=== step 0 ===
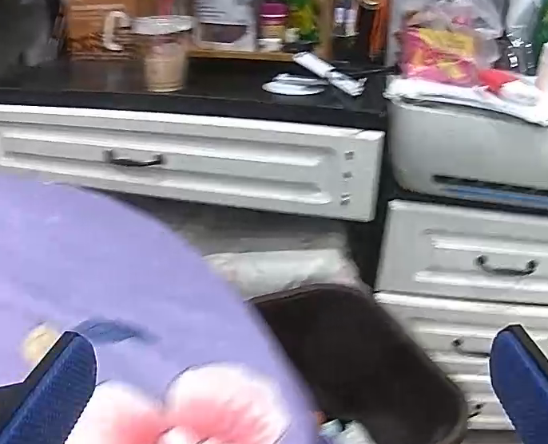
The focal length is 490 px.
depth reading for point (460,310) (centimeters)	80.1
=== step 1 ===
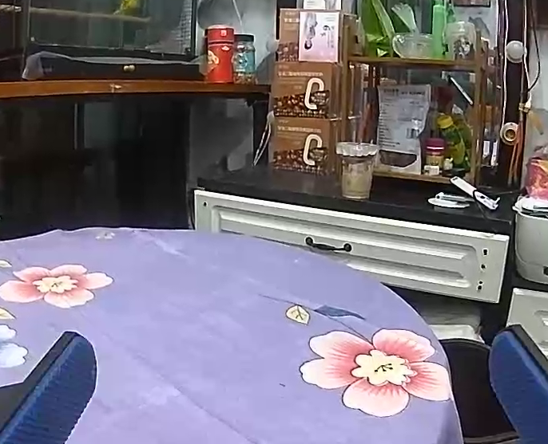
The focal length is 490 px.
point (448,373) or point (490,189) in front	point (448,373)
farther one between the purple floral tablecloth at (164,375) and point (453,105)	point (453,105)
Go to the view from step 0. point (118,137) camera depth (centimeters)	77.9
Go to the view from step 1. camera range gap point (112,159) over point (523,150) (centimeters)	72.0
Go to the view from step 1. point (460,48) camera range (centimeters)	102.9
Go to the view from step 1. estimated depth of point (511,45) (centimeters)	107.5
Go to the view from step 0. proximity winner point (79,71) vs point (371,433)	point (371,433)
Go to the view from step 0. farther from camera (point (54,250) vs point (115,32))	point (115,32)
